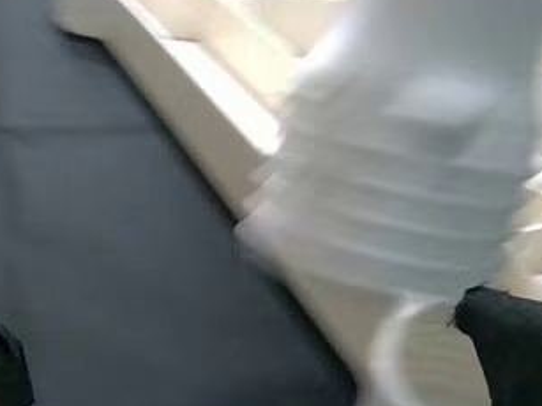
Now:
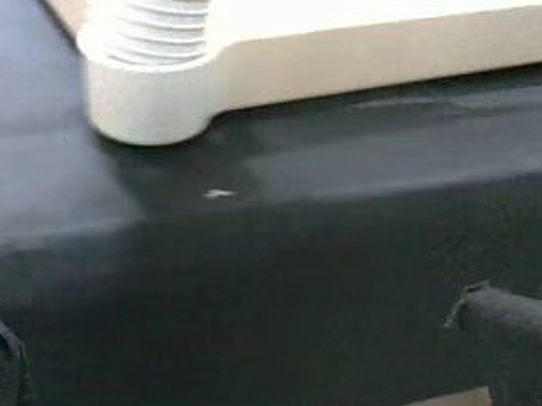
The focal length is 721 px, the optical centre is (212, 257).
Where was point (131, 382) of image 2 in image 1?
out of view
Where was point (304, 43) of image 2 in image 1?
out of view
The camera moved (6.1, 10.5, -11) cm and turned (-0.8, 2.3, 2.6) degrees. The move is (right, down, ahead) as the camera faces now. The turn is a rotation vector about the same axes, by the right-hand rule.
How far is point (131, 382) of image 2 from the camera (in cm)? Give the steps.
In image 1: out of view, so can't triangulate
Depth by eye ≈ 25.8 cm
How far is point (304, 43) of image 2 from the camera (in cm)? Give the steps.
In image 1: out of view, so can't triangulate
Depth by eye ≈ 31.0 cm
